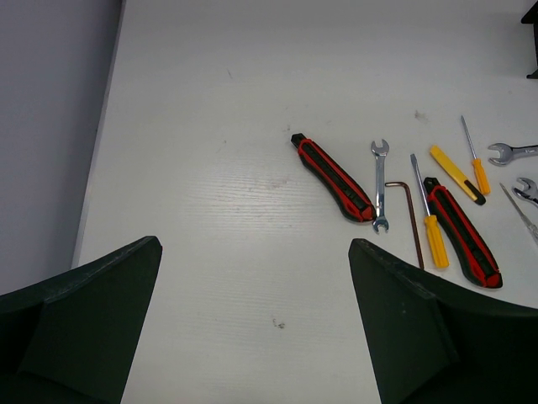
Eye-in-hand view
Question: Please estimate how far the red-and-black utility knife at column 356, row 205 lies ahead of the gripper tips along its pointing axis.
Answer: About 0.193 m

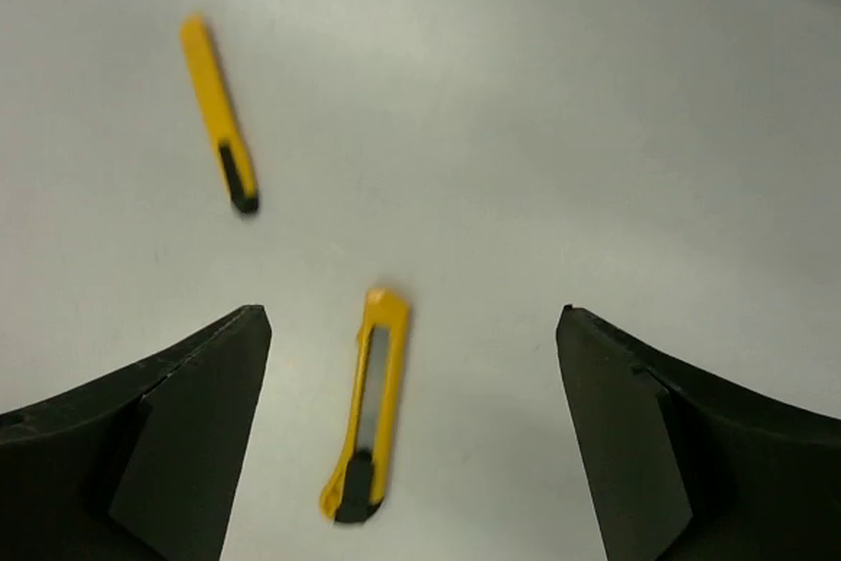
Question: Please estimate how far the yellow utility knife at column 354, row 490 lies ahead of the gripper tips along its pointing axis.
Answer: About 0.010 m

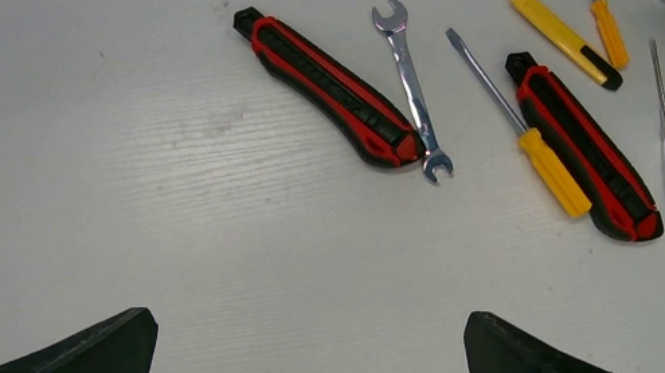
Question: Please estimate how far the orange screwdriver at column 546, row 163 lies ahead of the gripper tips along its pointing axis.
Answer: About 0.197 m

